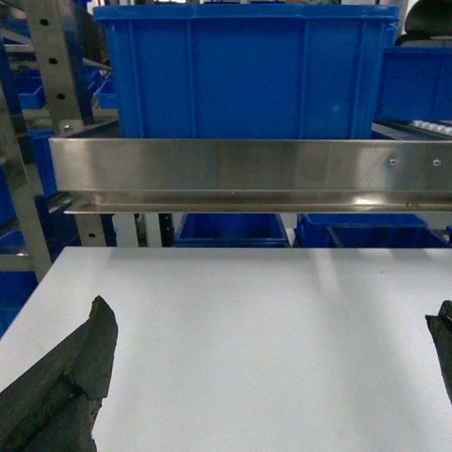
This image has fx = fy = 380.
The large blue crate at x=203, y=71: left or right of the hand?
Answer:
left
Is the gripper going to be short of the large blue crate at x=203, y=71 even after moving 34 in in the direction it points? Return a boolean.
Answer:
False
